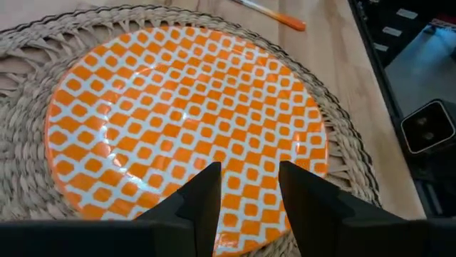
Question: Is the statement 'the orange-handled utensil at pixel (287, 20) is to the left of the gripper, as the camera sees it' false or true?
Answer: False

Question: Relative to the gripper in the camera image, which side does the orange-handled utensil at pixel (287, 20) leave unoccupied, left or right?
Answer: Left

